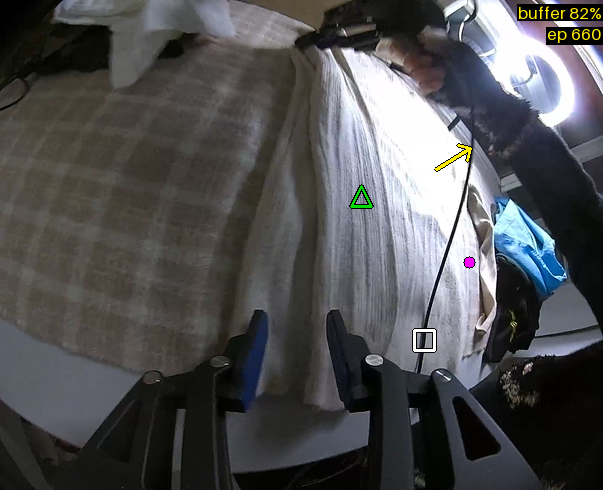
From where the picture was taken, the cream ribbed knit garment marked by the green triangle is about eighteen centimetres away.
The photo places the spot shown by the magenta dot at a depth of twenty-eight centimetres.
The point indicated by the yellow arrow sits forty-eight centimetres from the camera.
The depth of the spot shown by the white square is twenty centimetres.
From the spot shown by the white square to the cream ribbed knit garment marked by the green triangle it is sixteen centimetres.
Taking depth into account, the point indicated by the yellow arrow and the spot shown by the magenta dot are forty-four centimetres apart.
